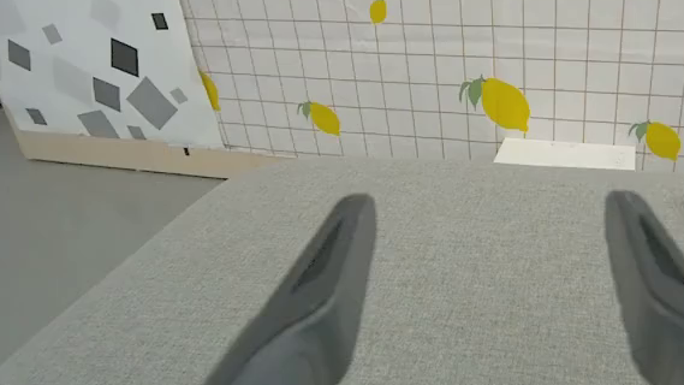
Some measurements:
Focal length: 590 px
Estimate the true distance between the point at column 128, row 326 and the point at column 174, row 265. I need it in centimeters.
6.0 centimeters
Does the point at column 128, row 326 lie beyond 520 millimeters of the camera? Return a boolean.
false
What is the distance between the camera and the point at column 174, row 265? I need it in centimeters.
42.2 centimeters
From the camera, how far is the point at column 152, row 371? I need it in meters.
0.331 meters
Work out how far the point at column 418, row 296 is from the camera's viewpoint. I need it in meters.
0.337 meters
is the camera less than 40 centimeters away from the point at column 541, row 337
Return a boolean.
true
